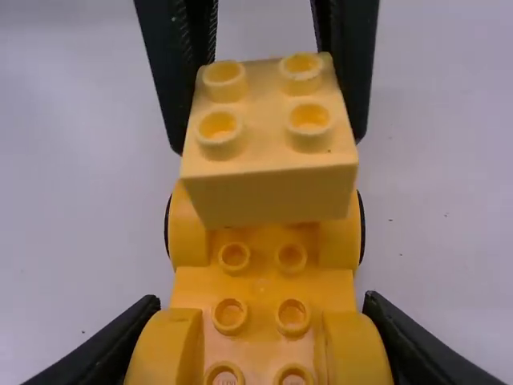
For a two-finger grasp, how wide is the pale block @ (x=268, y=188) (cm)?
3.2 centimeters.
